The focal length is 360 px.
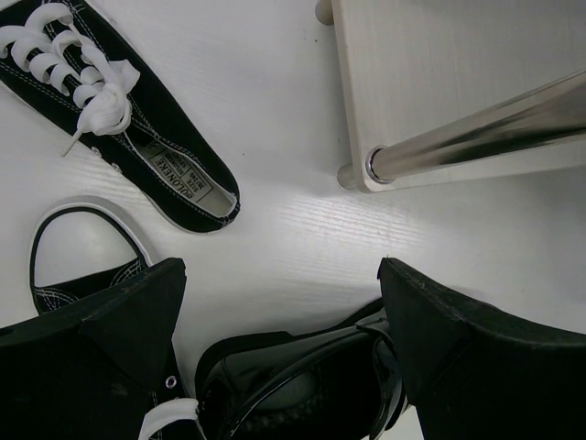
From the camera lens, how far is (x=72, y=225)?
0.891ft

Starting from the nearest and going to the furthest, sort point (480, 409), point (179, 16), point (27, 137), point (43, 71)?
point (480, 409) → point (43, 71) → point (27, 137) → point (179, 16)

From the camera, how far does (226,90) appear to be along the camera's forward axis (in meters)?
0.314

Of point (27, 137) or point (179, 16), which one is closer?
point (27, 137)

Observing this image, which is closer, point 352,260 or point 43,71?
point 43,71

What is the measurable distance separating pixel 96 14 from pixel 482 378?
31.8cm

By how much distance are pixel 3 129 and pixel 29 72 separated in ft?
0.203

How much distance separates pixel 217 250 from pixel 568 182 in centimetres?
42.6

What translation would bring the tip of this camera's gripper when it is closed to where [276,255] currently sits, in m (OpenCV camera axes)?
(-0.011, 0.011, 0.178)

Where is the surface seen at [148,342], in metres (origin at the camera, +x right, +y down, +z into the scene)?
(-0.046, 0.037, 0.112)

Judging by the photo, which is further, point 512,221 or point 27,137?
point 512,221

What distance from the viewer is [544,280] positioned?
0.421 meters

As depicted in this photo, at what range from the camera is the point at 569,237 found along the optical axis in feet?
1.422

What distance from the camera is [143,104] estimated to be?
0.830 ft

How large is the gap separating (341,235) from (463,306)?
257 mm

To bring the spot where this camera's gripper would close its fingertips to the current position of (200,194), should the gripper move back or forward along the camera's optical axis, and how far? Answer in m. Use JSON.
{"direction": "forward", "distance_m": 0.116}

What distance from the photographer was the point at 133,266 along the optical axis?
0.860 feet

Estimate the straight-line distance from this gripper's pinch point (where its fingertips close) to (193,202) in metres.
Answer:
0.129

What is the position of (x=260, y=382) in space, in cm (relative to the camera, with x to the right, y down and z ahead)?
(-2.4, 10.9, 24.8)

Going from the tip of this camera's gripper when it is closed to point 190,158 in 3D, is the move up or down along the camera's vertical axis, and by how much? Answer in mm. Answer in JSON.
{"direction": "up", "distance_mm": 64}

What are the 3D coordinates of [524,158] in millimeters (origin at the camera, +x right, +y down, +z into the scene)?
(214, -63, 332)

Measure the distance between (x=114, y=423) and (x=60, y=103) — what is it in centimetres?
22.7

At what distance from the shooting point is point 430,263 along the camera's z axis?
1.233ft

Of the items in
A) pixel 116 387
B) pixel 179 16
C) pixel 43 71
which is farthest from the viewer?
pixel 179 16

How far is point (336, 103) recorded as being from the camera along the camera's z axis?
0.345 m

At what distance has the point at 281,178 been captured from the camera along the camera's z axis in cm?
32.9

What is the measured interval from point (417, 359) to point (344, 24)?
0.261 meters
